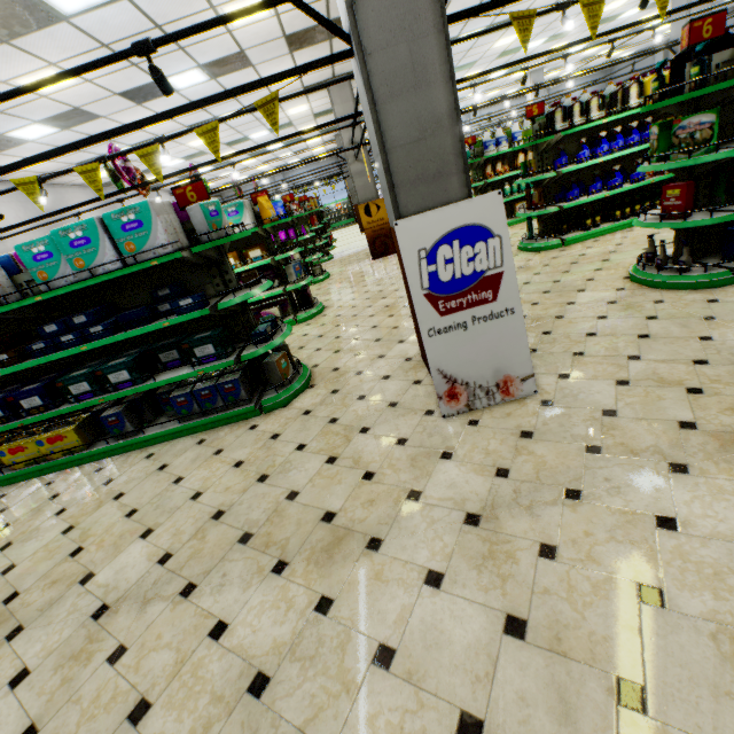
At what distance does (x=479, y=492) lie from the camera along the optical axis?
2.43m

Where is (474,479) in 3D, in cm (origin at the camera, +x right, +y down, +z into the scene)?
(74, 78, 254)

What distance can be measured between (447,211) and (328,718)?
10.1 feet

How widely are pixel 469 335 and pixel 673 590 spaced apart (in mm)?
1975

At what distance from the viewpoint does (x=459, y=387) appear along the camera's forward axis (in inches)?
125

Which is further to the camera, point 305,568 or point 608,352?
point 608,352

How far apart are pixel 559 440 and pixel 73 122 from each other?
11.1 meters

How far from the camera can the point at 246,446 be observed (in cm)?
376

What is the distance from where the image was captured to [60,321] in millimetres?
3838

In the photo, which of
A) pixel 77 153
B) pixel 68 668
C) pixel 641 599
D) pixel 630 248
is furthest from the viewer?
pixel 77 153

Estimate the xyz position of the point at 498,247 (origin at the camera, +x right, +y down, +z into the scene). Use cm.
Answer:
(104, -94, 289)

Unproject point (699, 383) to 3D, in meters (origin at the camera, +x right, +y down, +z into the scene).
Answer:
(2.50, 0.13, 2.76)

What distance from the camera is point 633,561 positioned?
1798 millimetres

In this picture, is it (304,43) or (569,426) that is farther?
(304,43)

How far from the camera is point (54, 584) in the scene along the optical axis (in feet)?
9.07

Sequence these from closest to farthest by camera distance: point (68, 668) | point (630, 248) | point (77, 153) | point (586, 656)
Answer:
point (586, 656) < point (68, 668) < point (630, 248) < point (77, 153)

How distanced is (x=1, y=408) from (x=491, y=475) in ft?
17.2

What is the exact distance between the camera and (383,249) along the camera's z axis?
38.3 ft

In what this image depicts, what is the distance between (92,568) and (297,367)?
2.68 meters

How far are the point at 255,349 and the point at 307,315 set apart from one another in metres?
3.39

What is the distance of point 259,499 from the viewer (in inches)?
117

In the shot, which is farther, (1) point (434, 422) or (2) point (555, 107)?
(2) point (555, 107)

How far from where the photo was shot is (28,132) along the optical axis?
781 centimetres
